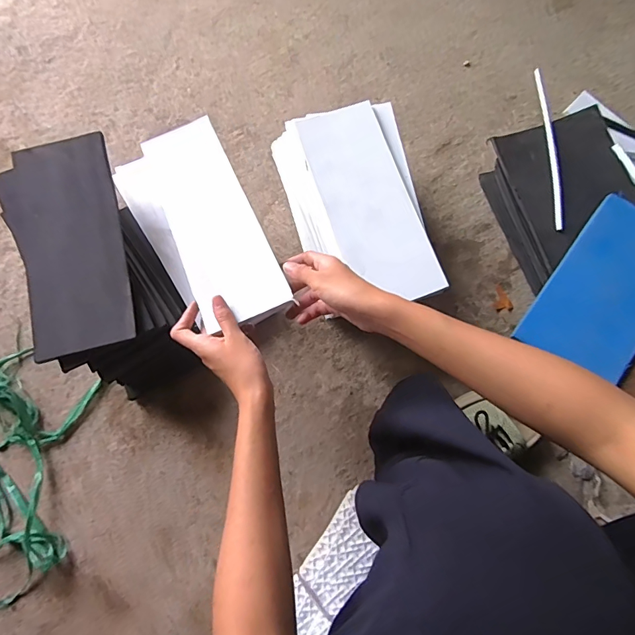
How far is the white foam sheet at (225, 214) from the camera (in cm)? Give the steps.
Opposite edges: (177, 128), (254, 321)
Actual size: about 24.7 cm
Size in the image = sqrt((254 - 177)^2 + (321 - 128)^2) = 208 px
Focal length: about 420 px
Distance = focal length * actual size / size in the image = 420 * 24.7 / 208 = 49.9 cm
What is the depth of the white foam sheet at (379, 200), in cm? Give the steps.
Opposite edges: (327, 112), (408, 300)
Actual size: about 27.1 cm
Size in the image = sqrt((408 - 327)^2 + (300 - 112)^2) = 205 px
Distance = focal length * actual size / size in the image = 420 * 27.1 / 205 = 55.5 cm
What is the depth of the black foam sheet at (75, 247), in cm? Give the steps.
Opposite edges: (45, 144), (92, 349)
Actual size: about 26.0 cm
Size in the image = sqrt((92 - 45)^2 + (349 - 144)^2) = 210 px
Distance = focal length * actual size / size in the image = 420 * 26.0 / 210 = 52.0 cm
